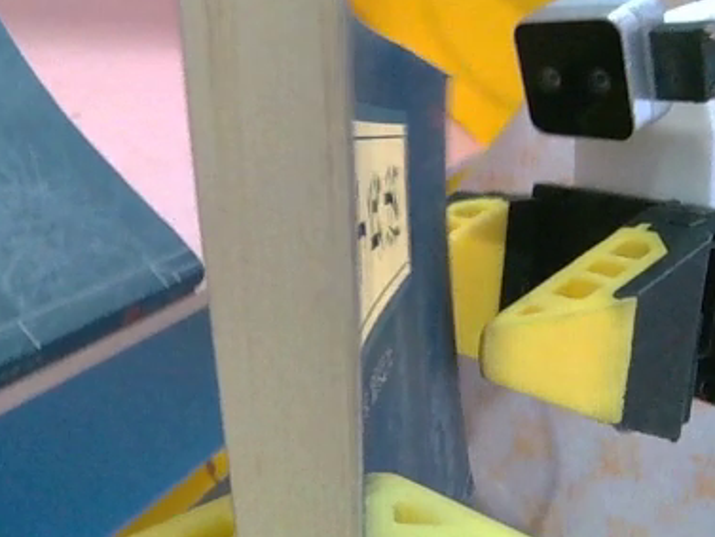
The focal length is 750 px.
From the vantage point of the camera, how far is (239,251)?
5.1 centimetres

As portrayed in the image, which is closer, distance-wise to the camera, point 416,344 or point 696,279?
point 416,344

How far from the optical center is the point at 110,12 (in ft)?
1.12

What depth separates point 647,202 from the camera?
247 mm

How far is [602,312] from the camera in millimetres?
190

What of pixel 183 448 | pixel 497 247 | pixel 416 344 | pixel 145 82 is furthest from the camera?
pixel 183 448

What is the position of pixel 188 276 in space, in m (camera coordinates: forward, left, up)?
(0.231, 0.053, -0.002)

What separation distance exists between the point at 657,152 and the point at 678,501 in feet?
2.12

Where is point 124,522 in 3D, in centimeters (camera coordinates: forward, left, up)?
(46.1, 14.5, -15.8)

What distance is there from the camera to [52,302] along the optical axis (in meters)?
0.19

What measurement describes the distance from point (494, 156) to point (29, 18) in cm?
59.3

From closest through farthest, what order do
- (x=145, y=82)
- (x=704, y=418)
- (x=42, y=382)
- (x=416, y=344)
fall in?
(x=416, y=344) < (x=42, y=382) < (x=145, y=82) < (x=704, y=418)

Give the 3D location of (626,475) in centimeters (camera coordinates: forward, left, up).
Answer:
(81.1, -28.4, -21.8)

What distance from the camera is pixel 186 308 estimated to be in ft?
0.79

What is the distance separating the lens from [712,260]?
0.727 feet

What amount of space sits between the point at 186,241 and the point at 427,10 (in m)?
0.30

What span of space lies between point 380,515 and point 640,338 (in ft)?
0.44

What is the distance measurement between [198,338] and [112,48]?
0.33 meters

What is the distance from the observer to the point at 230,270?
0.169ft

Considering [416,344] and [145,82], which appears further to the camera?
[145,82]

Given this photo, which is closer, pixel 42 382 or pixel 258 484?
pixel 258 484

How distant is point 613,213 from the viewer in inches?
9.82

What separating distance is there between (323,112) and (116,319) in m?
0.17
